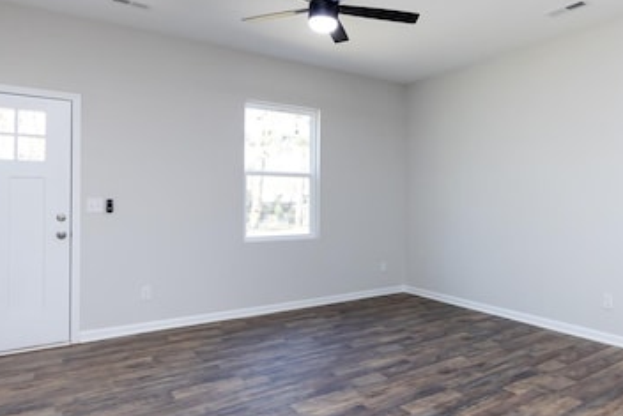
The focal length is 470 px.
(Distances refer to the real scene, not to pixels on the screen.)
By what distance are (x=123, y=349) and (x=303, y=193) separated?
2385 mm

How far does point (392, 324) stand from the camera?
4.54 metres

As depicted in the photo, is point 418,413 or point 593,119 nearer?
point 418,413

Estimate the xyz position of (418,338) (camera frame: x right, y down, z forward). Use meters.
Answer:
(0.97, 1.15, 4.06)

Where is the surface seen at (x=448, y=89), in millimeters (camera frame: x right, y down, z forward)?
(1686, -1445, 5387)

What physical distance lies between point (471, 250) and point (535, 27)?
2.47 metres

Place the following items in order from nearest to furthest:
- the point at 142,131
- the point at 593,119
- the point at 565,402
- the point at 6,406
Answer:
the point at 565,402
the point at 6,406
the point at 593,119
the point at 142,131

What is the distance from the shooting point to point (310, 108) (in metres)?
5.43

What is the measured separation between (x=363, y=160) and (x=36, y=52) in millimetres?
3366

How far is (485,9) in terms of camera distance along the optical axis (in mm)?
3552

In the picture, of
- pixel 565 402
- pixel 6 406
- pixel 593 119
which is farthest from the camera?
pixel 593 119

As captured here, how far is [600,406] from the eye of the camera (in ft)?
8.52

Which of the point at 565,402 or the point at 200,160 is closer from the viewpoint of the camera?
the point at 565,402

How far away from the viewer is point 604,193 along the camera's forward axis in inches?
146

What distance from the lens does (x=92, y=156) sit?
443 centimetres

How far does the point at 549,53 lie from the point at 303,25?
2.36 meters

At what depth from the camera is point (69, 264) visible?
14.3 feet

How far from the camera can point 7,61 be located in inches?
163

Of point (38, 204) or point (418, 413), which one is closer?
point (418, 413)

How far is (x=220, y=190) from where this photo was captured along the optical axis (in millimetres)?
4963

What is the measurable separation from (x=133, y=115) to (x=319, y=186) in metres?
2.05

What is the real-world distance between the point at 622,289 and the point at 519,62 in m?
2.41

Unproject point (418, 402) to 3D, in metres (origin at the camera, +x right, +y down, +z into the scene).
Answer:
(0.67, 1.18, 2.82)
